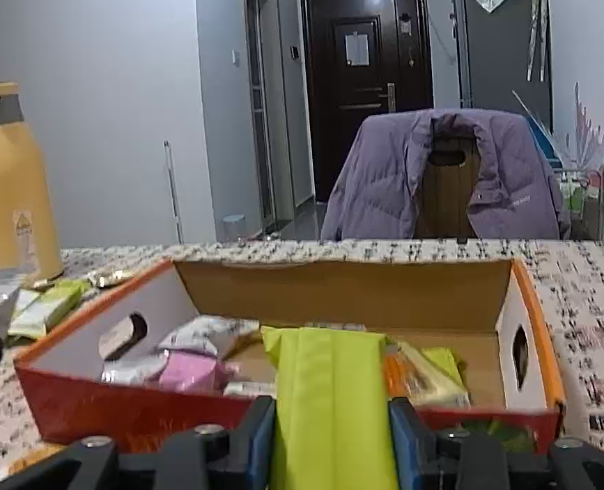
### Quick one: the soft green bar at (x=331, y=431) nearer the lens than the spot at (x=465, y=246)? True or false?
True

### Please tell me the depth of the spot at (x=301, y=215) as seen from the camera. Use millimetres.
4639 mm

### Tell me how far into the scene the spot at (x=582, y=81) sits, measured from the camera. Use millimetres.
2100 mm

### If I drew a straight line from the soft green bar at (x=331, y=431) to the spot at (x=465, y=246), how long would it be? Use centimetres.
63.4 cm

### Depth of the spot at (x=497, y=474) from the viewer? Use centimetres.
7.5 cm

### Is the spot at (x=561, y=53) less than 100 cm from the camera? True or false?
False

